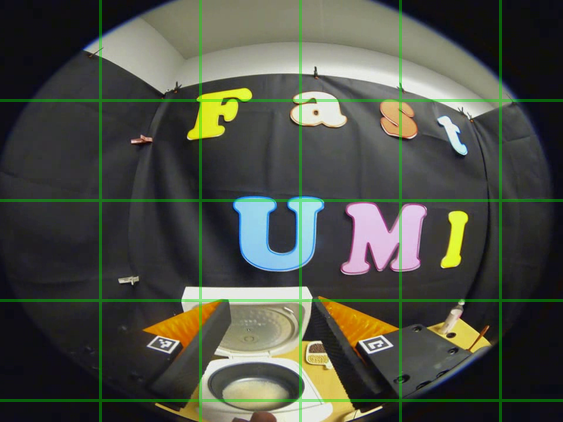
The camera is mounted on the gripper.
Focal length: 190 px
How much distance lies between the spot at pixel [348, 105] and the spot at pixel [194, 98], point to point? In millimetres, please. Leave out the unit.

799

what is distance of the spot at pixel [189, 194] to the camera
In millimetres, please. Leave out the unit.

699

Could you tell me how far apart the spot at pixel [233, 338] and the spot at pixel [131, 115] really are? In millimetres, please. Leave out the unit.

1111

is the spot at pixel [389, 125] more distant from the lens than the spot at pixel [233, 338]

Yes.

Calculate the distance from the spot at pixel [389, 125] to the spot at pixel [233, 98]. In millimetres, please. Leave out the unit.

753

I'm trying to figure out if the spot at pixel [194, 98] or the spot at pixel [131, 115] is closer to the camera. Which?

spot at pixel [131, 115]

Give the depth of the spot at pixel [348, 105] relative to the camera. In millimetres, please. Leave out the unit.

704

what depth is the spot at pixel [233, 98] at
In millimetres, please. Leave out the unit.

748

